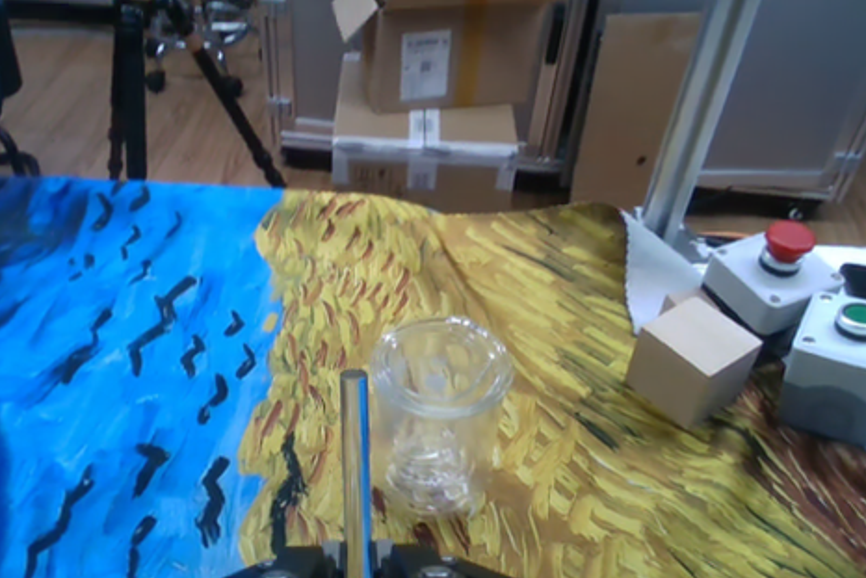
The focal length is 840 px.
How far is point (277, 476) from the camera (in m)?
0.564
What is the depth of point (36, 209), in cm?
77.0
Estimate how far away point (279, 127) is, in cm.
222.7
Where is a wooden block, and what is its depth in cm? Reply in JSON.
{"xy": [694, 357], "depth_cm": 57.4}
